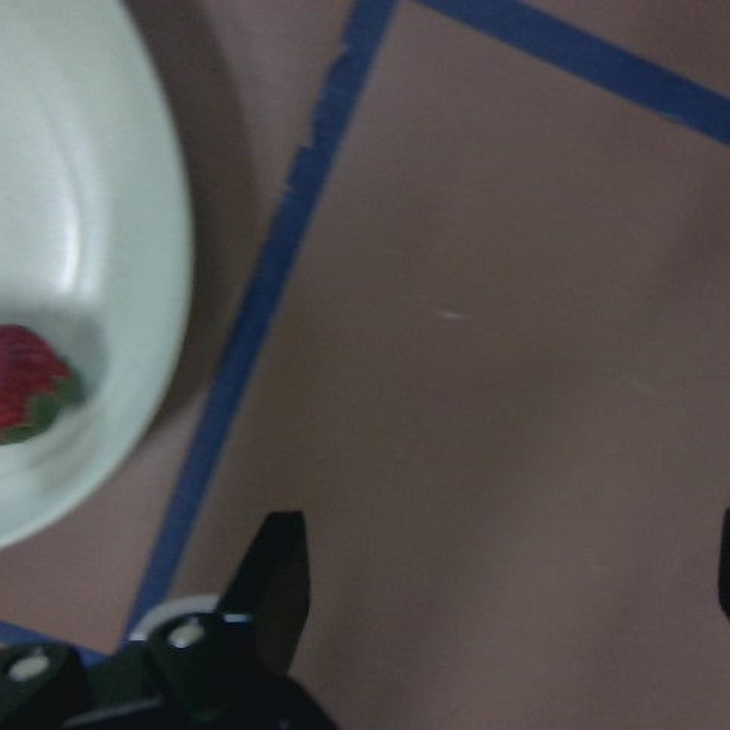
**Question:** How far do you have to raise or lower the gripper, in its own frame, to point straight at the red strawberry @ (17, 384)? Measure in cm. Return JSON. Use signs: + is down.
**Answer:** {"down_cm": -2.8}

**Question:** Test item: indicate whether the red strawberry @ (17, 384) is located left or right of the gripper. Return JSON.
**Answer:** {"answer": "left"}

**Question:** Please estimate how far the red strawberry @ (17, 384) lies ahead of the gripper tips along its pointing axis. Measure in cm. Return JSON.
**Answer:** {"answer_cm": 2.5}

